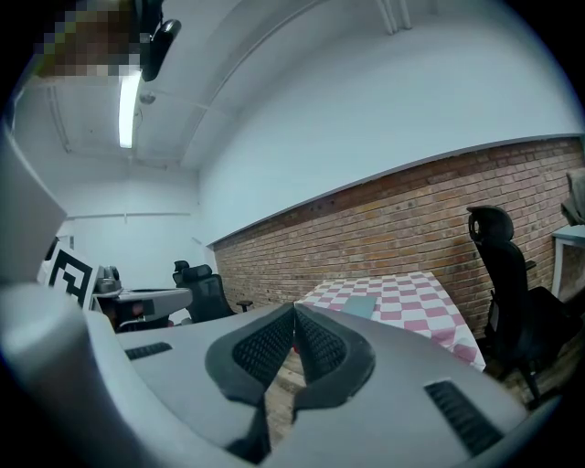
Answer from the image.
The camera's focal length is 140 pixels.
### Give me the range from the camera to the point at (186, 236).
224.2 cm from the camera.

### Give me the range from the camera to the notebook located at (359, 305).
57.6 cm from the camera.

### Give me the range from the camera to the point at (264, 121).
125.4 cm from the camera.

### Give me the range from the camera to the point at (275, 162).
119.5 cm from the camera.

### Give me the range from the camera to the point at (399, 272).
78.7 cm from the camera.

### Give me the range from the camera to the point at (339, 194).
101.9 cm from the camera.

